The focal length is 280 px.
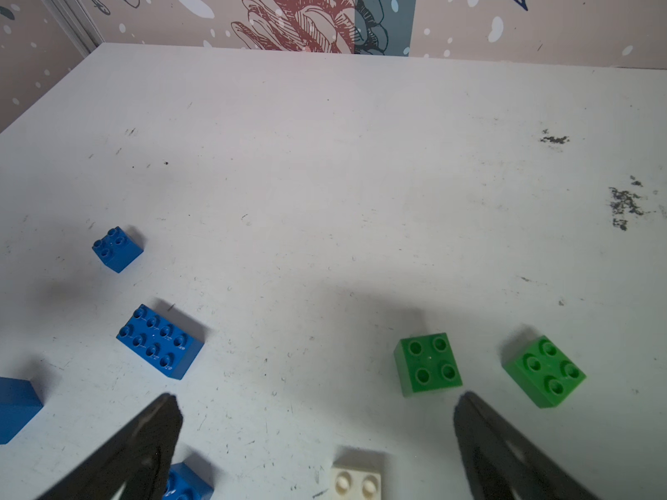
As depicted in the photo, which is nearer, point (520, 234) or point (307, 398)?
point (307, 398)

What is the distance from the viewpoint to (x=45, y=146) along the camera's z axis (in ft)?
1.27

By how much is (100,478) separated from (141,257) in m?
0.28

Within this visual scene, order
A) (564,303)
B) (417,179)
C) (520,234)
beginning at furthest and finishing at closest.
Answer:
(417,179) > (520,234) > (564,303)

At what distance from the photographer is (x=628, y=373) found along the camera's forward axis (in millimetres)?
216

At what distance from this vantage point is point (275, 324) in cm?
24.6

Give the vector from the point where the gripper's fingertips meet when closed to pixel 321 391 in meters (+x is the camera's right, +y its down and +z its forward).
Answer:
(-0.005, 0.053, 0.124)

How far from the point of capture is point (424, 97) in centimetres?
37.9

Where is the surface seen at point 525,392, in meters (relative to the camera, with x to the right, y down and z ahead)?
(0.138, 0.096, 0.213)

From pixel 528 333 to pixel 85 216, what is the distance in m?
0.47

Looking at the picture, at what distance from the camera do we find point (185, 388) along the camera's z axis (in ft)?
0.74

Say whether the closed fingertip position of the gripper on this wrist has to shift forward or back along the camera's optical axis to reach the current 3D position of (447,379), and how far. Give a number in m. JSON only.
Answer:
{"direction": "forward", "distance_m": 0.085}

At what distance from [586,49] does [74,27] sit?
34.34 inches

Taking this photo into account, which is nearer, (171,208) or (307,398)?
(307,398)

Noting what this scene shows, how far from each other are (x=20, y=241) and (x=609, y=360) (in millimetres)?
582

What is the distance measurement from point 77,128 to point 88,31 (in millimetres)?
293

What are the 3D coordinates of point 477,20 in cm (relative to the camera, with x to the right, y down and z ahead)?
(19.9, -29.9, 40.1)

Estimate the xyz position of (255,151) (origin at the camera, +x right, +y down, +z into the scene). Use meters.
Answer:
(-0.100, -0.118, 0.352)

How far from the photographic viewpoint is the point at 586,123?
336 millimetres

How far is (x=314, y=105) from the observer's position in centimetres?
38.8

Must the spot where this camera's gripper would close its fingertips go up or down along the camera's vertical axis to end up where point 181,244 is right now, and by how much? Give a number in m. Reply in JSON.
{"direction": "up", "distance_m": 0.055}

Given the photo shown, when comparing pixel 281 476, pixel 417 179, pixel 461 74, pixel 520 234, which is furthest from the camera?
pixel 461 74

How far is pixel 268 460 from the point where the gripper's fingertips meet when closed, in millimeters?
144

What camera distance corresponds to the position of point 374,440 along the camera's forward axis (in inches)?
8.00

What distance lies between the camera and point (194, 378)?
0.749 feet

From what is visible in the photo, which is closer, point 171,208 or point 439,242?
point 439,242

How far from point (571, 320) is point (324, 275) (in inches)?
7.94
